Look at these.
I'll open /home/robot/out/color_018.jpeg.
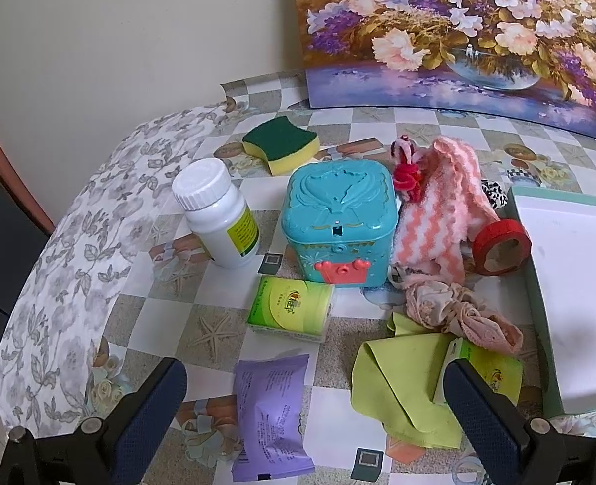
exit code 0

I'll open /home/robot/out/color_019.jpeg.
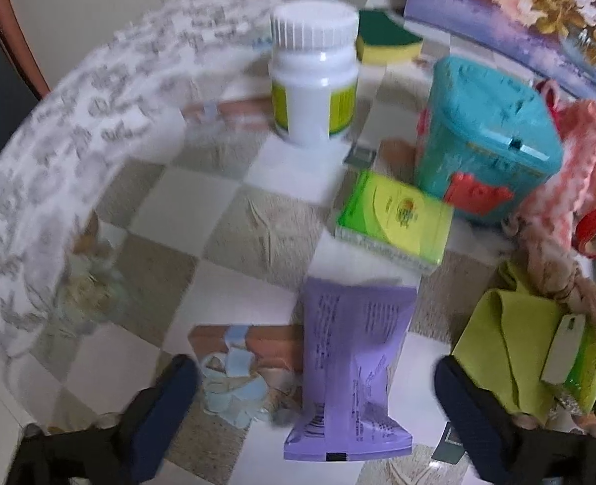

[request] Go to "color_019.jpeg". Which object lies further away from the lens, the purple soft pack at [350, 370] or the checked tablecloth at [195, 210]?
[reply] the checked tablecloth
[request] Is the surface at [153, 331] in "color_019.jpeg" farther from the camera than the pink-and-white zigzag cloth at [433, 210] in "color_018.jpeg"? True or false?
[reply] false
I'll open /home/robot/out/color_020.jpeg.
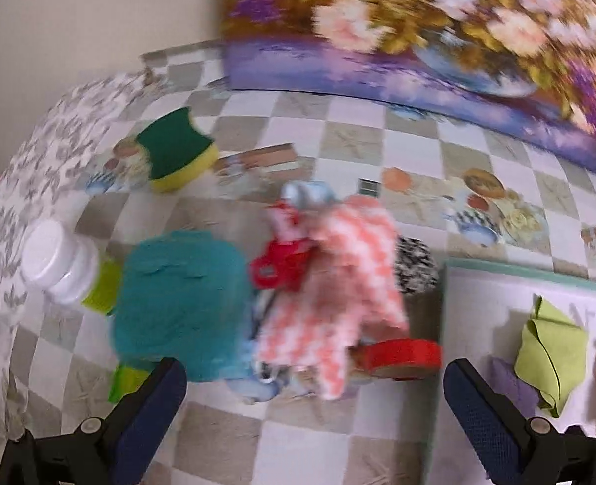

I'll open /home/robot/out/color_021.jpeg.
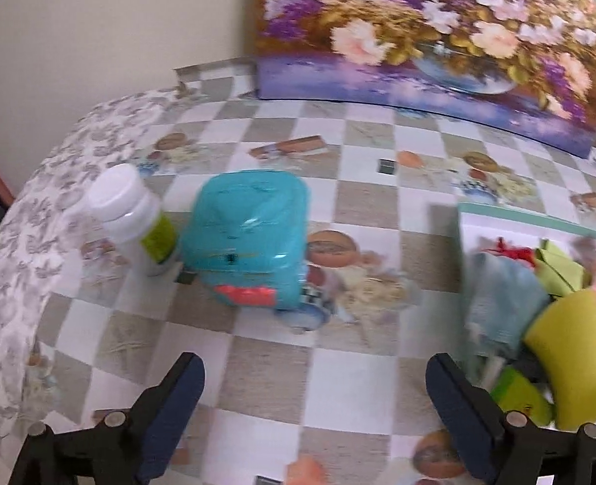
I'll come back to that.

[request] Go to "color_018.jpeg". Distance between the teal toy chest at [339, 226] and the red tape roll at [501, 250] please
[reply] 149 millimeters
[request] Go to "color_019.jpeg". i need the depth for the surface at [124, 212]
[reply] 206 millimeters
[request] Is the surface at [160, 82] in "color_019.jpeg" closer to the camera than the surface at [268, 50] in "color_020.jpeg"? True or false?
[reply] true
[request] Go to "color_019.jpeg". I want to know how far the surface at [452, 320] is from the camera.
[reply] 162 millimeters
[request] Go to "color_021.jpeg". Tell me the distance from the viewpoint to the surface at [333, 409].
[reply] 195 millimeters
